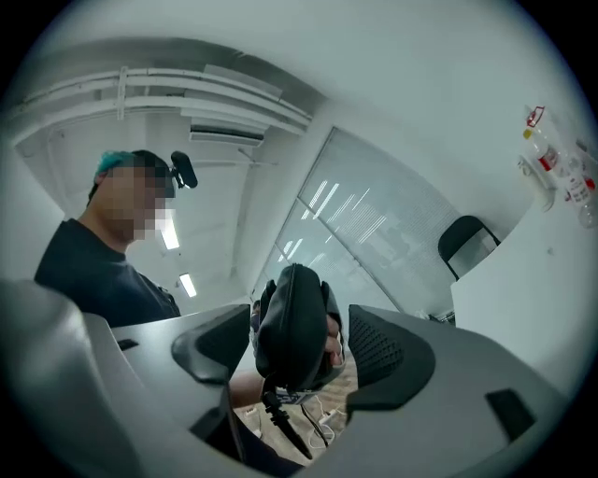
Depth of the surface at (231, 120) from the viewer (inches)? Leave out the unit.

45.9

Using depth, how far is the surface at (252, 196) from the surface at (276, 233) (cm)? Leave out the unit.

105.3

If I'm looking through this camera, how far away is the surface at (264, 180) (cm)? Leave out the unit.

256.0

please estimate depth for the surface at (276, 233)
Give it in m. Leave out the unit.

2.673

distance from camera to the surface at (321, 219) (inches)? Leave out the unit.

74.4

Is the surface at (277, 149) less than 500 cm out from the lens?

yes

